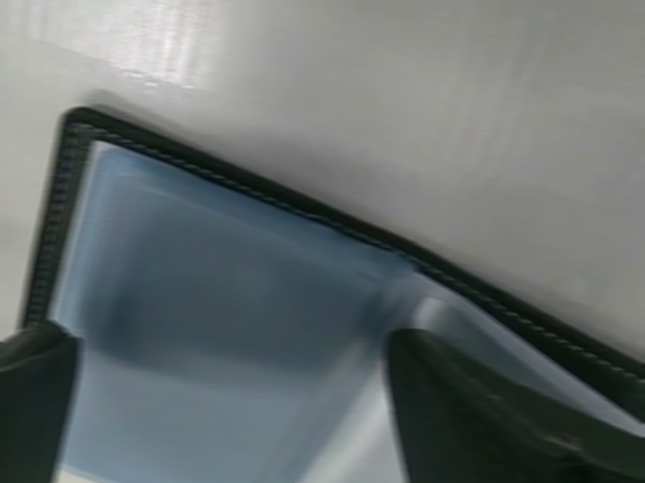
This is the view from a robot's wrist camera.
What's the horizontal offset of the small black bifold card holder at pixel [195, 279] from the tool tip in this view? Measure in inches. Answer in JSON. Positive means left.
{"left_in": 0.3}

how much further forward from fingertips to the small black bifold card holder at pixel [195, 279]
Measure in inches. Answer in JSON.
{"estimate_in": 0.4}

